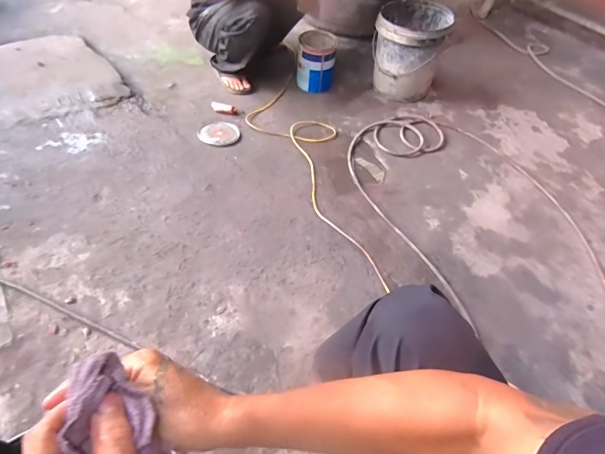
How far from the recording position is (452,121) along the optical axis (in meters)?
1.52

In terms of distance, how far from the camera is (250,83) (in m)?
1.58

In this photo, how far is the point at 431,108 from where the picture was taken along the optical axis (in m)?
1.58

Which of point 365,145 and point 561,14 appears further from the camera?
point 561,14

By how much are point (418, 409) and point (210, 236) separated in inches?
34.29

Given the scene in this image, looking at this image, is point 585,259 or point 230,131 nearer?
point 585,259

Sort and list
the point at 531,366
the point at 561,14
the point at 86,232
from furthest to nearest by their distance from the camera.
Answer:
the point at 561,14
the point at 86,232
the point at 531,366

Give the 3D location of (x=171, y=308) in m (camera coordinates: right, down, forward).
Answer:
(-0.333, 0.207, 0.929)

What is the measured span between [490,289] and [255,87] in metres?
1.21

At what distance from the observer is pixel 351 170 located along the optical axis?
1.34m

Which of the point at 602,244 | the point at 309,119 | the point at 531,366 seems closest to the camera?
the point at 531,366

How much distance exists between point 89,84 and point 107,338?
43.56 inches

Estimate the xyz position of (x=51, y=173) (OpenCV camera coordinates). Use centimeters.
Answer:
(-81.1, -17.4, 117.7)

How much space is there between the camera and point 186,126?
4.619 feet

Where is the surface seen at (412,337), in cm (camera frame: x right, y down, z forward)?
(12.1, 12.2, 40.2)

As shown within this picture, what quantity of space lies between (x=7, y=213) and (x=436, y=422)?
4.099 ft

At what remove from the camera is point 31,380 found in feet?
2.55

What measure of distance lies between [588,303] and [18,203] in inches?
66.95

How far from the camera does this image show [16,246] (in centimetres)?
99.5

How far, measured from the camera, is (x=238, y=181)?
1260 millimetres

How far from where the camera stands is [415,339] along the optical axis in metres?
0.40

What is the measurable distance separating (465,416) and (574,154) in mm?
1500

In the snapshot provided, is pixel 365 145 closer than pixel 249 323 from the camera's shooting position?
No
